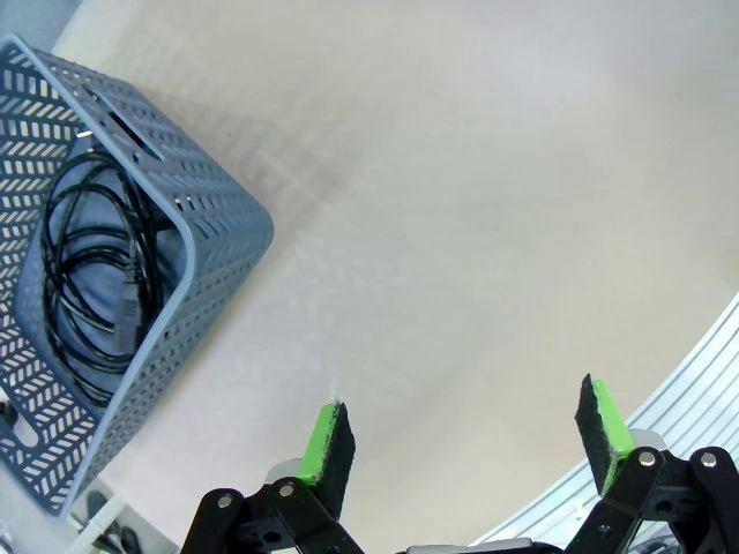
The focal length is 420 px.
<question>What's the range from the camera to the bare tabletop at 455,434? Give it in millimeters. Just the number.</question>
<answer>304</answer>
<question>Distance, the bare tabletop at 455,434 to the spot at pixel 567,96? Give it in millimeters. Just the number.</question>
<answer>259</answer>
<question>Can you tell if the spot at pixel 323,155 is more than 480 mm away from the camera? True or false?</question>
<answer>False</answer>
<question>Let me check the distance from the spot at pixel 662,492 to the spot at pixel 179,200. Give it in millimeters. Just the number.</question>
<answer>206</answer>
